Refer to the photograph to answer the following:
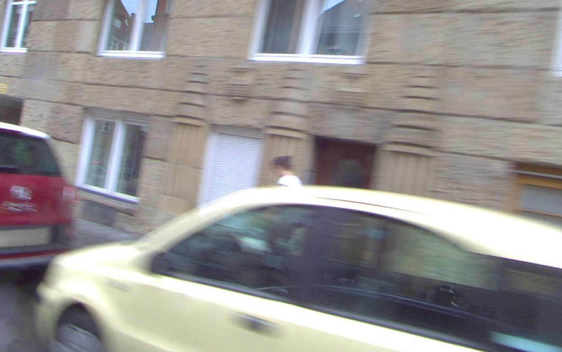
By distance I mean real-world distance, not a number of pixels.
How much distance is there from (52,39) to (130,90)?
2.93 m

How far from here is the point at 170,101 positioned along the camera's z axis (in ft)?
26.9

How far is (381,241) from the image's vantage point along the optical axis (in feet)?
10.4

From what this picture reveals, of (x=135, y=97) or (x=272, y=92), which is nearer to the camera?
(x=272, y=92)

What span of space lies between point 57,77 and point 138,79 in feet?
8.18

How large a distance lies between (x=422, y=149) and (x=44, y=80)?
842 centimetres

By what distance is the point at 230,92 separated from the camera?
7593 mm

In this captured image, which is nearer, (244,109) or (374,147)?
(374,147)

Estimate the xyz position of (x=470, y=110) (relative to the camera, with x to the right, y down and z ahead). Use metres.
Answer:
(2.40, -0.80, 5.94)

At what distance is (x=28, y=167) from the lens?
4.14 meters

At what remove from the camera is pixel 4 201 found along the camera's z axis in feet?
13.0

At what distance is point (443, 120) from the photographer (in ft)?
19.9

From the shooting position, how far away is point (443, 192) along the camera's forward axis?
6006mm

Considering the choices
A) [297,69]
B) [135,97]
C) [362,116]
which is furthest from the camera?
[135,97]

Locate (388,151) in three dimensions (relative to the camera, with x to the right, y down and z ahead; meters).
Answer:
(1.46, -0.33, 6.32)

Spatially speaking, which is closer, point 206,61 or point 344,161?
point 344,161

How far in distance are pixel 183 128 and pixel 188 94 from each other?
0.56 meters

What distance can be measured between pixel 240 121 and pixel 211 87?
0.88 m

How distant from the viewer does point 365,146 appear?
22.6 feet

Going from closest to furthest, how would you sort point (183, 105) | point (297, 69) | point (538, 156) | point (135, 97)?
point (538, 156)
point (297, 69)
point (183, 105)
point (135, 97)

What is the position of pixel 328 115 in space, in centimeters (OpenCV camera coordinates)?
(69, -86, 676)

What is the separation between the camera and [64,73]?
967 cm

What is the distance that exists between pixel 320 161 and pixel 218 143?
183 centimetres
